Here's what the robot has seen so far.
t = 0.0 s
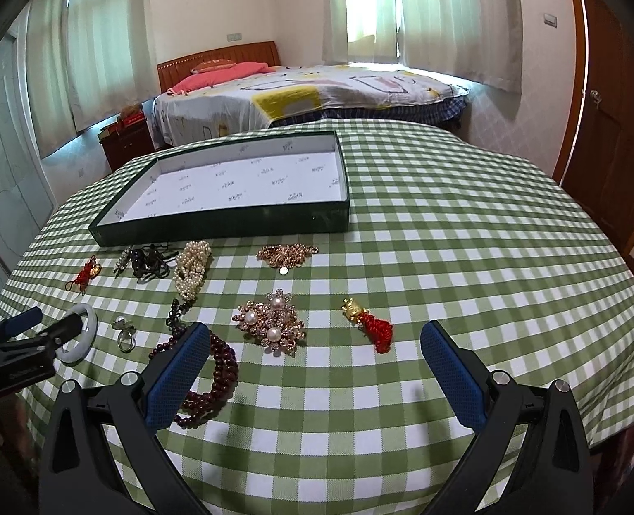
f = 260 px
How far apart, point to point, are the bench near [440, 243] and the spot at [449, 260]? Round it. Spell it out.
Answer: One inch
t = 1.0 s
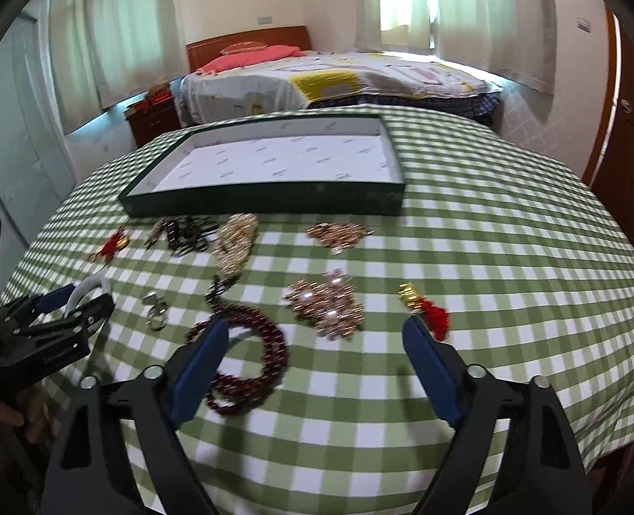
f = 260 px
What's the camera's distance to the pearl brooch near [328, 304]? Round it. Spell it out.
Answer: Six inches
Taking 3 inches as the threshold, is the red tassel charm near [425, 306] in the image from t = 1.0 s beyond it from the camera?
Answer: Yes
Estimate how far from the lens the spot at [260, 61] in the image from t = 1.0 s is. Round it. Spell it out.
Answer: Sixty-four inches
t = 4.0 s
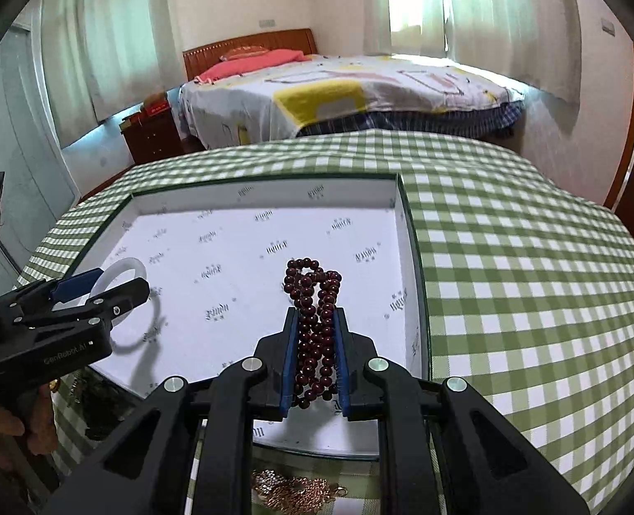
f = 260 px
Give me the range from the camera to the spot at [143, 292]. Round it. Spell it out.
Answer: Six inches
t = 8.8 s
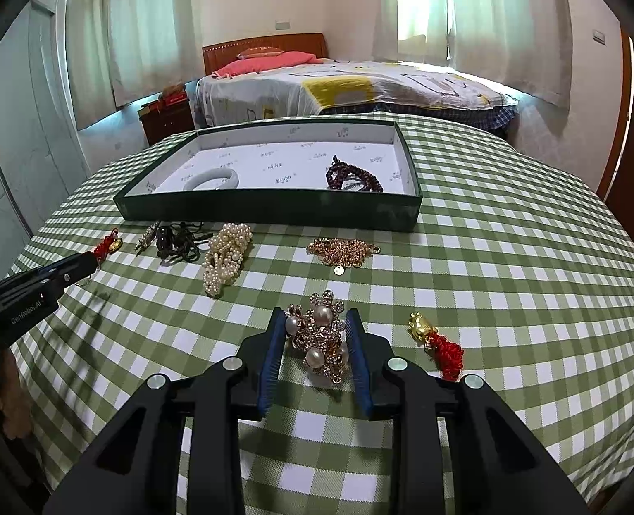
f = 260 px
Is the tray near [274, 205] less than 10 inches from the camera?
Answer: Yes
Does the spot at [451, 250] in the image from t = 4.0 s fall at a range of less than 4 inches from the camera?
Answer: No
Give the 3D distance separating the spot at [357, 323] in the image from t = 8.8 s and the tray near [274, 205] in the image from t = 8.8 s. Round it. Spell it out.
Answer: Five inches
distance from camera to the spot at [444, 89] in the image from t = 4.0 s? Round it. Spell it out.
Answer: Twenty-seven inches
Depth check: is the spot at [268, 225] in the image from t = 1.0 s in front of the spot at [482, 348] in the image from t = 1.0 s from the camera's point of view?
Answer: No
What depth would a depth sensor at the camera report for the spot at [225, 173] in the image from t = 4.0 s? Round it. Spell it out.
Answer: Thirteen inches
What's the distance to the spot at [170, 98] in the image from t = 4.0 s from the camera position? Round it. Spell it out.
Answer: Sixty-five inches
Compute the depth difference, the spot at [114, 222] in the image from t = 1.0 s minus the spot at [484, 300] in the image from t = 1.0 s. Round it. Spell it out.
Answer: Four inches
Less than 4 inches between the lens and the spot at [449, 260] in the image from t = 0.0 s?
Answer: No
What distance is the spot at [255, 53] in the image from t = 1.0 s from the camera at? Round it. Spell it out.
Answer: Sixty-four inches
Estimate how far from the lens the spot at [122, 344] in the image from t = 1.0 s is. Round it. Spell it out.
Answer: Six inches
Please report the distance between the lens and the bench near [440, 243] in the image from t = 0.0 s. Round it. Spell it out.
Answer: Nine inches
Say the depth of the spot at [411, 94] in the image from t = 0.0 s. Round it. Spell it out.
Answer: Thirty-seven inches
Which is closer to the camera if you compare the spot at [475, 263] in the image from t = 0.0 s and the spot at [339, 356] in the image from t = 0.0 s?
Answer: The spot at [339, 356] in the image from t = 0.0 s
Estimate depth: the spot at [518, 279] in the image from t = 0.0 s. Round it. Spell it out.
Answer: Seven inches
